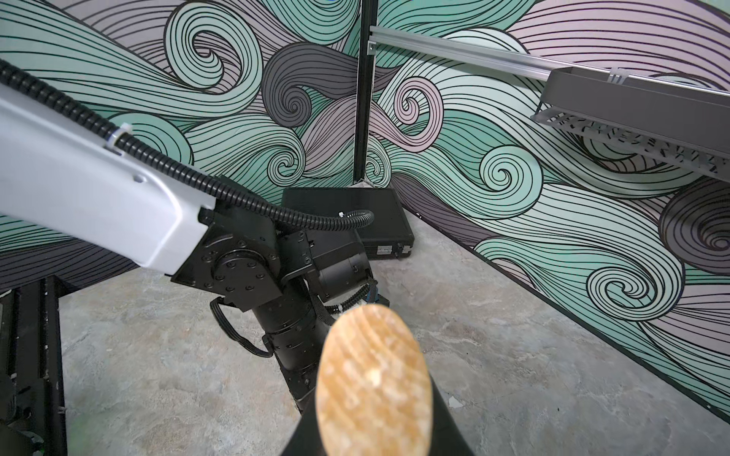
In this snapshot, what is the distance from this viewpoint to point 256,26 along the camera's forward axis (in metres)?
0.507

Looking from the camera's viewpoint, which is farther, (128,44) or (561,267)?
(561,267)

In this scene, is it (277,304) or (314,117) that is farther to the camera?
(314,117)

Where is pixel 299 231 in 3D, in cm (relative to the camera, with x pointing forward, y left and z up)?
(25.1, 7.1, -0.5)

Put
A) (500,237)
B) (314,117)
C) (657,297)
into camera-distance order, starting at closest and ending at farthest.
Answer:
1. (657,297)
2. (500,237)
3. (314,117)

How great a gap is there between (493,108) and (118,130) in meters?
0.602

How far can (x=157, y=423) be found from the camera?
33.0 centimetres

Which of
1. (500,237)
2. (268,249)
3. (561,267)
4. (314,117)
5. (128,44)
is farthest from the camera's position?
(314,117)

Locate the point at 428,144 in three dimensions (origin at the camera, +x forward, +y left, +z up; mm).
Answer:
(692, -154, 206)

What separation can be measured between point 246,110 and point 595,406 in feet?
2.740

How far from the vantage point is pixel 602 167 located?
454mm

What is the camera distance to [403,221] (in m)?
0.625

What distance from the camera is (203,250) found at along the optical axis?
0.572 ft

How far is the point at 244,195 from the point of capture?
0.178 metres

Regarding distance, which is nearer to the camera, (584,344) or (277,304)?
(277,304)

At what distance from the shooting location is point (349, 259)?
24.6 cm

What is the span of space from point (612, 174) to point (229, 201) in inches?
23.17

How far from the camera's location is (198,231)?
16.4 cm

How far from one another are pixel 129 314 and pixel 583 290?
85.8 cm

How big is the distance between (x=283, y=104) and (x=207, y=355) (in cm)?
51.4

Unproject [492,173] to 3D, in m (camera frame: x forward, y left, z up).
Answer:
(0.592, -0.280, 0.114)

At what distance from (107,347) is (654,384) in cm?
91.7

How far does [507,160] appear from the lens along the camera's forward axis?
0.562 meters
